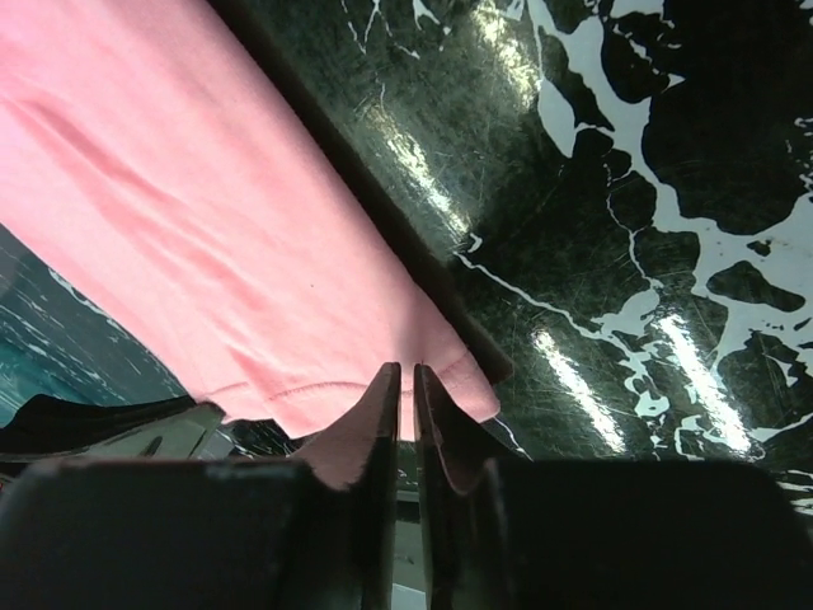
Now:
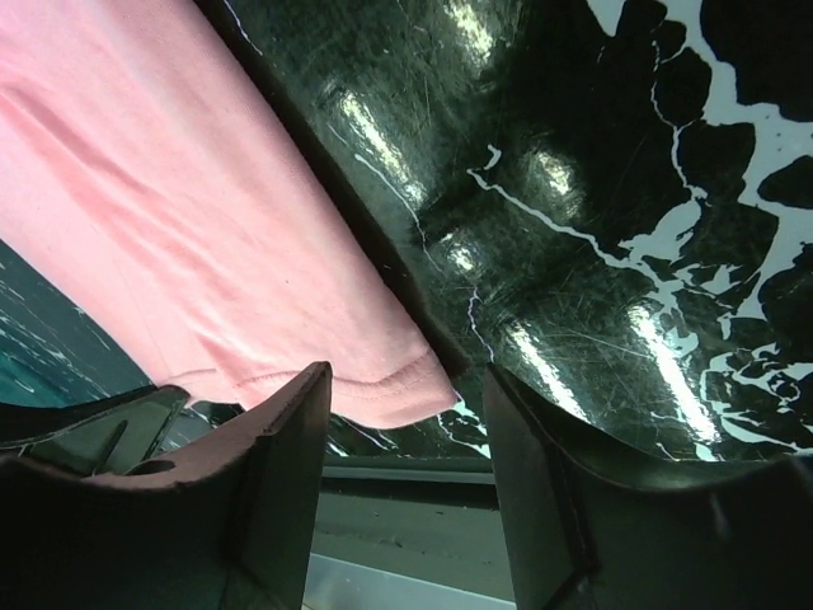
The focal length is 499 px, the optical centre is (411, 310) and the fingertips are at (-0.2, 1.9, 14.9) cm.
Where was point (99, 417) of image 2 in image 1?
[134, 432]
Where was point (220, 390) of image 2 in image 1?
[253, 406]
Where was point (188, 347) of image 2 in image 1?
[220, 362]
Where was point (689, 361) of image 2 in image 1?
[662, 419]
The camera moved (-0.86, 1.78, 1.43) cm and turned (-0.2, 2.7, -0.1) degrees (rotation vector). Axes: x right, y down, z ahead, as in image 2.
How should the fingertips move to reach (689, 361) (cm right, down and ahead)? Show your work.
Same point in image 1: (662, 419)
Lens distortion: small
With the camera's turn undone = (662, 419) rotated by (0.2, -2.7, 0.1) degrees = (633, 415)
Shift in x = 633 - 689 = -56 px
Pixels from centre = 633 - 411 = 222 px
Depth = (focal length × move right - pixels from centre × move ahead) / shift = (499 × (-0.86) - 222 × 1.43) / (-56) = (-429.14 - 317.46) / (-56) = -746.6 / (-56) = 13.3 cm
Right of the camera = (x - centre x) × depth / focal length = (689 - 411) × 13.3 / 499 = 7.4 cm
Down from the camera = (y - centre y) × depth / focal length = (361 - 310) × 13.3 / 499 = 1.4 cm
From the fingertips = (right, down, depth) - fingertips = (7.4, 1.4, 13.3) - (-0.2, 1.9, 14.9) = (7.6, -0.5, -1.6) cm
Is that point where the fingertips would close? no
